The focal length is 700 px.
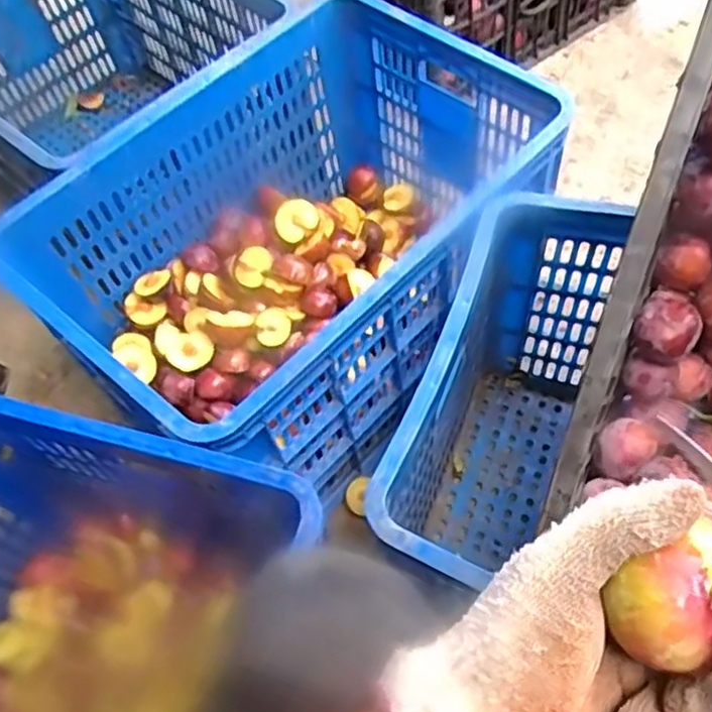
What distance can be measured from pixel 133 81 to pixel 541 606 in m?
1.441

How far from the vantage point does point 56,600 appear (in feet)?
2.478

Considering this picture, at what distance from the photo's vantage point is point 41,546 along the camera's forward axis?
79.1cm

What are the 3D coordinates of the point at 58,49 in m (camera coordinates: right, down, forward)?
(-0.510, -0.524, 1.334)

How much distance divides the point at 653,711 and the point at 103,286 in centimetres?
77.6

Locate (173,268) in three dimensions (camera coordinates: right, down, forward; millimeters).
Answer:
(-228, -107, 930)

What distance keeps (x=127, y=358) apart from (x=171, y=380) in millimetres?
67

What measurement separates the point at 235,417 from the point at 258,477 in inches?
2.26

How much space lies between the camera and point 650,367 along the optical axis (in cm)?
58.7

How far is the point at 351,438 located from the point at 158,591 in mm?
286

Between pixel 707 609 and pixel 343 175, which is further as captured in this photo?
pixel 343 175

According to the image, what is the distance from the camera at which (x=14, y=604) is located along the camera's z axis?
750 millimetres

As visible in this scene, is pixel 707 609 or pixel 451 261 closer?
pixel 707 609

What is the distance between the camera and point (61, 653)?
759mm

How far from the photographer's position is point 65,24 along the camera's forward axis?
1321mm

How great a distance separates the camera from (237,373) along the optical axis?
2.803 ft

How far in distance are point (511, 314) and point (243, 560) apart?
0.508 meters

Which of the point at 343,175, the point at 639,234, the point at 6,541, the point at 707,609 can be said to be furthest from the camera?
the point at 343,175

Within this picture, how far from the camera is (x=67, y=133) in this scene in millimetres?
1392

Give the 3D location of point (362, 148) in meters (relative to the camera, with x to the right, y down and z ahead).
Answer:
(0.013, -0.304, 1.086)

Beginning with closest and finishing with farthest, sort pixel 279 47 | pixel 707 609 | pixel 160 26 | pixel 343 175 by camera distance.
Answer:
pixel 707 609
pixel 279 47
pixel 343 175
pixel 160 26

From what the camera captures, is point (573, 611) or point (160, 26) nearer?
point (573, 611)

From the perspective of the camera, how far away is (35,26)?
4.225ft
